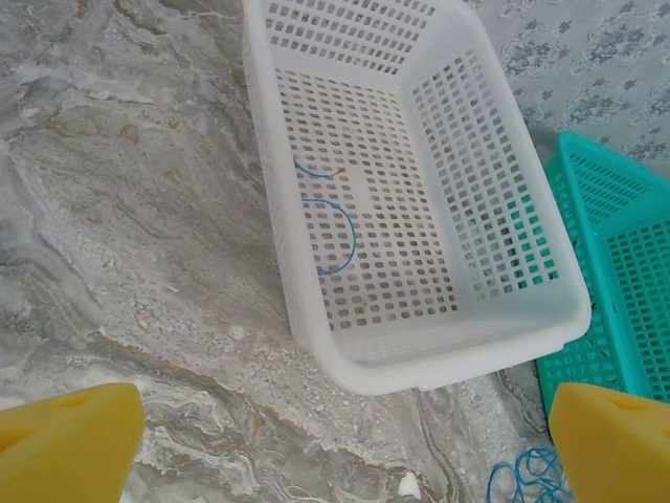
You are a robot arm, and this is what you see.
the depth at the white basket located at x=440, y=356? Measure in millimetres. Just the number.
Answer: 241
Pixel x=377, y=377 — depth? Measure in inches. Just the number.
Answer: 8
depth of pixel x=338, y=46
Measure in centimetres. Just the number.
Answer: 41
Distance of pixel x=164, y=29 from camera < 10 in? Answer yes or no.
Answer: No.
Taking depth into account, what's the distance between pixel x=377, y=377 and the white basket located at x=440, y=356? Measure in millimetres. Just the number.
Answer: 49
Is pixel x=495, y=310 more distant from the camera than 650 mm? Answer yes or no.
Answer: No.
